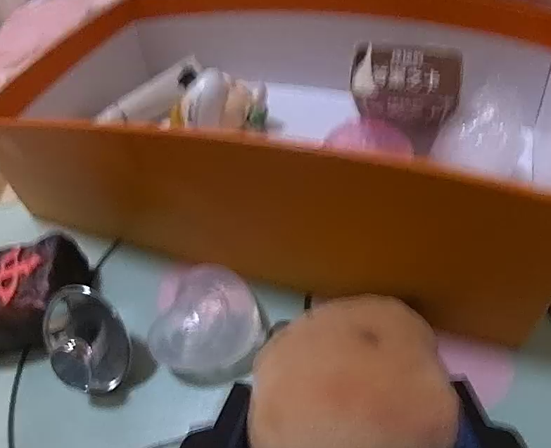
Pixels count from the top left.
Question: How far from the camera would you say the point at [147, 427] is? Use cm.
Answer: 12.4 cm.

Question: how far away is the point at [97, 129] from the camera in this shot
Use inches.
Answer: 4.7 in.

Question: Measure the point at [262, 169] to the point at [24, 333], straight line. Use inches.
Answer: 4.4 in.

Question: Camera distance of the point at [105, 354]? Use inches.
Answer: 5.0 in.

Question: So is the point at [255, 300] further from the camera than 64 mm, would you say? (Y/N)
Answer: Y.

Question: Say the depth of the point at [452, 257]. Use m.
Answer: 0.099 m.

